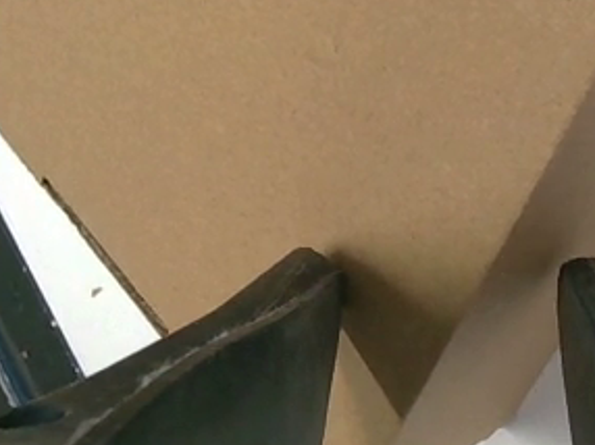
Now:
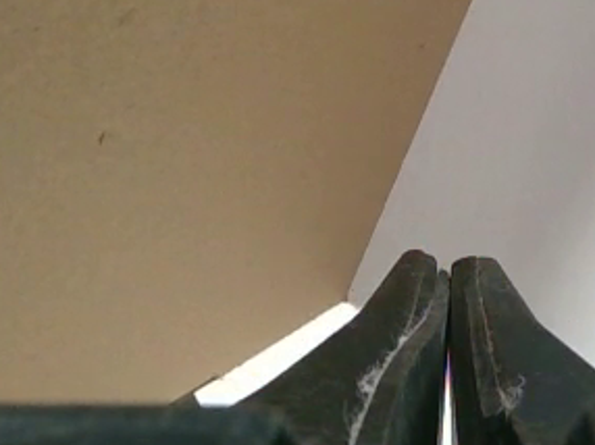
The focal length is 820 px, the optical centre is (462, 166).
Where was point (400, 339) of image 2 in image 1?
on the gripper
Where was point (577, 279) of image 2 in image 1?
out of view
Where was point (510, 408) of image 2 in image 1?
on the gripper
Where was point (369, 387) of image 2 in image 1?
on the gripper
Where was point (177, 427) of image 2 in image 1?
on the gripper
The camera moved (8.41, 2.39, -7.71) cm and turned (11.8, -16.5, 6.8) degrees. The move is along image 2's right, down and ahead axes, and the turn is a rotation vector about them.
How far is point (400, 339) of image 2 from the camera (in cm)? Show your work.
In image 1: it moves with the camera, so can't triangulate
Estimated depth ≈ 9.7 cm
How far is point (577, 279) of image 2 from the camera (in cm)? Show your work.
In image 1: out of view, so can't triangulate
Estimated depth ≈ 20.6 cm
